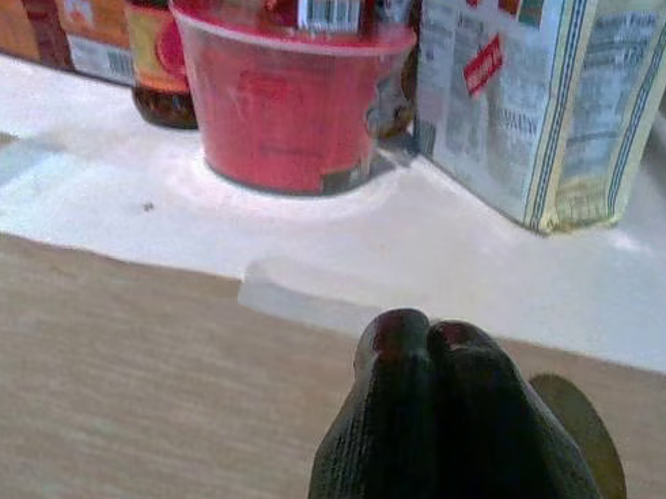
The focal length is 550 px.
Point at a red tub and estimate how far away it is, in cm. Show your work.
Position in the image: (290, 99)
Edges: (258, 187), (291, 28)
Size in the image = sqrt((291 - 258)**2 + (187 - 28)**2) = 162 px
Actual size ~ 8.3 cm
Distance from the camera = focal length * actual size / size in the image = 550 * 8.3 / 162 = 28.2 cm
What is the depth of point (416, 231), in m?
0.29
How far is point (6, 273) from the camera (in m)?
0.21
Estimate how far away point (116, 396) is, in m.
0.17
